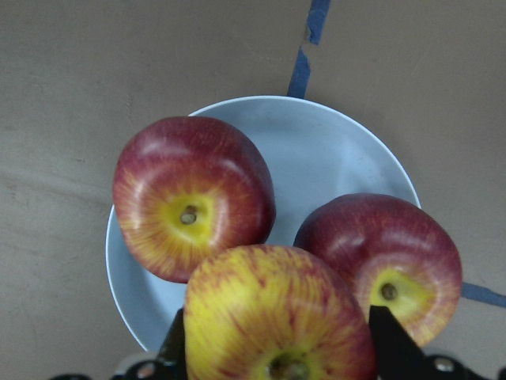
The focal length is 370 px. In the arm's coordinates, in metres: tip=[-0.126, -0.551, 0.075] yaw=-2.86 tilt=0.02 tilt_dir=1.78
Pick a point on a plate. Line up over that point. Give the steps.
Plate: at (322, 157)
Going straight down, the gripper lands at: (274, 271)
Error right in the image ≈ 0.028 m
Error up in the image ≈ 0.071 m
Image right, in the arm's axes = (cos(yaw), sin(yaw)) = (cos(-2.86), sin(-2.86)) = (-0.961, -0.278)
Image up, in the arm's axes = (-sin(yaw), cos(yaw)) = (0.278, -0.961)
Move = error right × image right + error up × image up = 0.028 × (-0.961, -0.278) + 0.071 × (0.278, -0.961) = (-0.007, -0.076) m
Goal = tip + move = (-0.126, -0.551) + (-0.007, -0.076) = (-0.133, -0.627) m
Distance to move = √((-0.007)² + (-0.076)²) = 0.076 m
Lined up to begin with (within 0.02 m)? 0.076 ≥ 0.02, so no
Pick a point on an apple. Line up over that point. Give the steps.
Apple: at (194, 191)
Going straight down, the gripper lands at: (274, 271)
Error right in the image ≈ -0.036 m
Error up in the image ≈ 0.059 m
Image right, in the arm's axes = (cos(yaw), sin(yaw)) = (cos(-2.86), sin(-2.86)) = (-0.961, -0.278)
Image up, in the arm's axes = (-sin(yaw), cos(yaw)) = (0.278, -0.961)
Move = error right × image right + error up × image up = -0.036 × (-0.961, -0.278) + 0.059 × (0.278, -0.961) = (0.051, -0.047) m
Goal = tip + move = (-0.126, -0.551) + (0.051, -0.047) = (-0.075, -0.598) m
Distance to move = √(0.051² + (-0.047)²) = 0.069 m
Lined up to begin with (within 0.02 m)? 0.069 ≥ 0.02, so no
